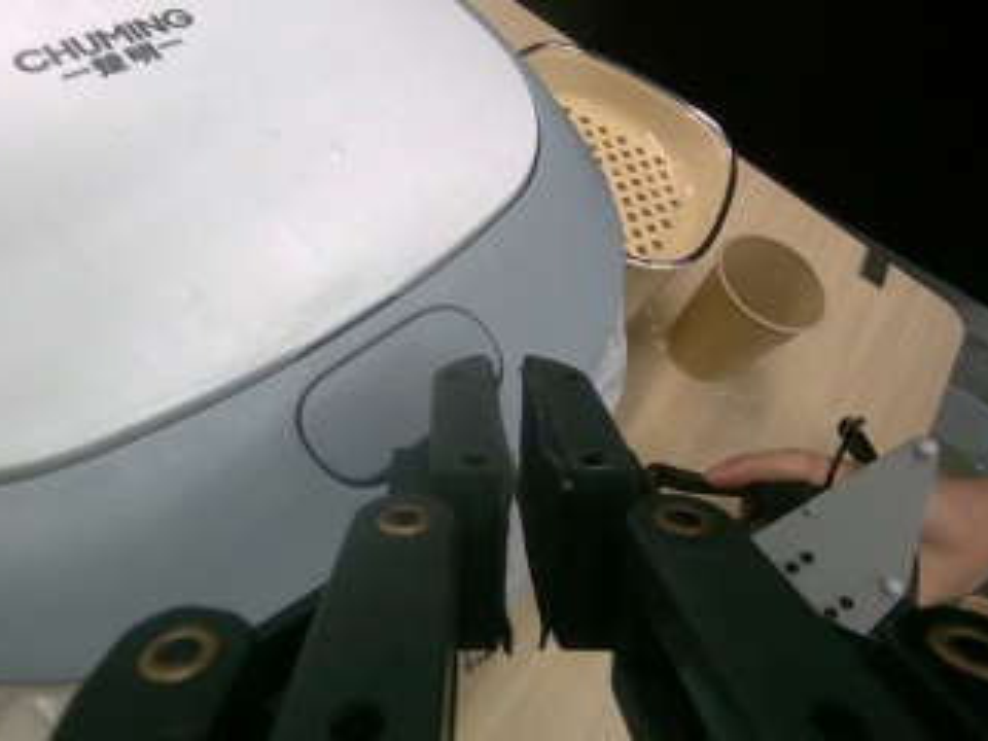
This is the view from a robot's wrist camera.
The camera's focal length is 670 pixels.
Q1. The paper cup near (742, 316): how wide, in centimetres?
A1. 5.6 cm

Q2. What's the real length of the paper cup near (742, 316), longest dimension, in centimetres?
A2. 9.9 cm

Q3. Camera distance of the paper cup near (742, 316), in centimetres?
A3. 39.1 cm

